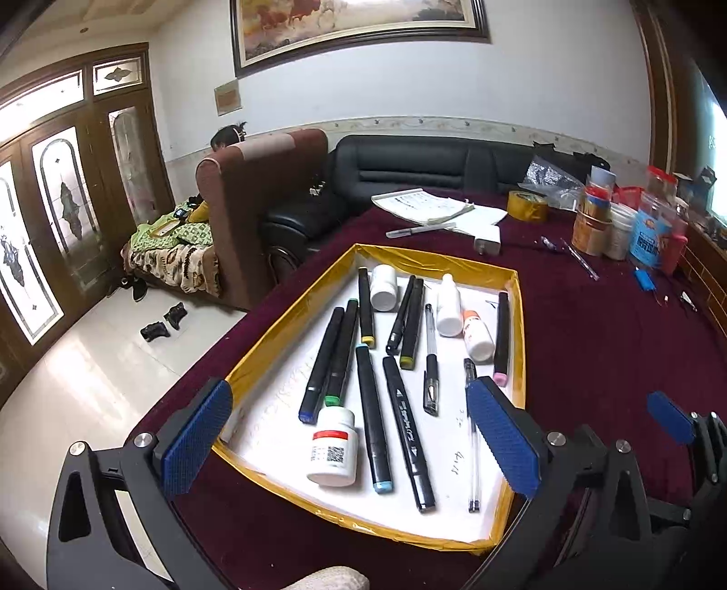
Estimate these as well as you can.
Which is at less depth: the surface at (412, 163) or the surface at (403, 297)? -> the surface at (403, 297)
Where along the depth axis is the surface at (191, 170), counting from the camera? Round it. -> 242 centimeters
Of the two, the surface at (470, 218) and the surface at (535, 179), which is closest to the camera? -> the surface at (470, 218)
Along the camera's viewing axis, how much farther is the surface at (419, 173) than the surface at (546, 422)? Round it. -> 126 centimeters
